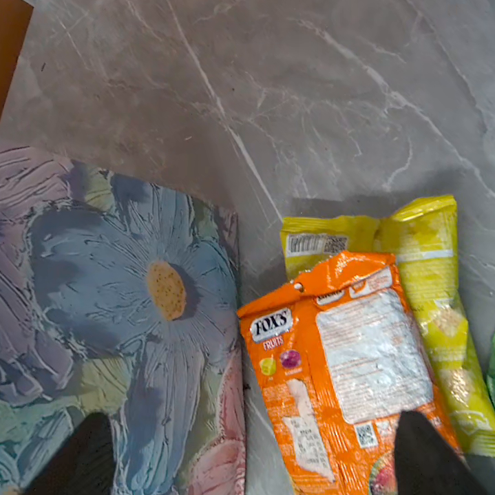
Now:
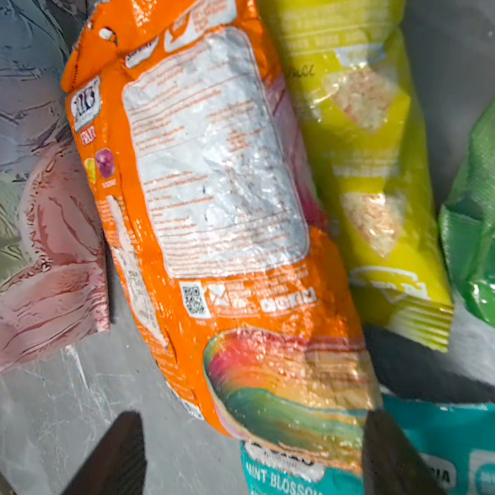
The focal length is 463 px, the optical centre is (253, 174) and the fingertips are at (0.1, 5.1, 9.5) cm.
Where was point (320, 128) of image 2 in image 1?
[427, 335]
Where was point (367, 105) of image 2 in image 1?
[449, 324]
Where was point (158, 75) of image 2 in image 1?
[345, 308]
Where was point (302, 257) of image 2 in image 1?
[431, 400]
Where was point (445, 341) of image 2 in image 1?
out of view
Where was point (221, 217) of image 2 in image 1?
[387, 380]
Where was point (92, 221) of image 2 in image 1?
[244, 408]
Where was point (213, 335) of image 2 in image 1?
[379, 457]
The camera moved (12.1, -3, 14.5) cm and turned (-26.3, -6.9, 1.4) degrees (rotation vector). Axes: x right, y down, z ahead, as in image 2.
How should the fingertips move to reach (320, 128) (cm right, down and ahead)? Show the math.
In image 1: (427, 335)
Lens distortion: small
Without the rotation = (427, 335) rotated by (26.3, 6.9, -1.4) degrees = (486, 113)
Shift in x = 486 - 320 = 166 px
Pixels from centre = 486 - 253 = 233 px
Depth = (focal length · move right - pixels from centre · move ahead) / shift = (463 · 12.1 - 233 · 14.5) / 166 = (5602.3 - 3378.5) / 166 = 2223.8 / 166 = 13.4 cm
Right of the camera = (x - centre x) · depth / focal length = (320 - 253) · 13.4 / 463 = 1.9 cm
Down from the camera = (y - centre y) · depth / focal length = (128 - 174) · 13.4 / 463 = -1.3 cm
Offset = (right, down, depth) - fingertips = (1.9, -1.3, 13.4) - (0.1, 5.1, 9.5) = (1.8, -6.4, 3.9) cm
Between the fingers? no
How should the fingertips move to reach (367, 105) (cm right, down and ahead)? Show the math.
In image 1: (449, 324)
Lens distortion: small
Without the rotation = (449, 324) rotated by (26.3, 6.9, -1.4) degrees = (511, 102)
Shift in x = 511 - 367 = 144 px
Pixels from centre = 511 - 253 = 258 px
Depth = (focal length · move right - pixels from centre · move ahead) / shift = (463 · 12.1 - 258 · 14.5) / 144 = (5602.3 - 3741) / 144 = 1861.3 / 144 = 12.9 cm
Right of the camera = (x - centre x) · depth / focal length = (367 - 253) · 12.9 / 463 = 3.2 cm
Down from the camera = (y - centre y) · depth / focal length = (105 - 174) · 12.9 / 463 = -1.9 cm
Offset = (right, down, depth) - fingertips = (3.2, -1.9, 12.9) - (0.1, 5.1, 9.5) = (3.1, -7.0, 3.4) cm
Between the fingers? no
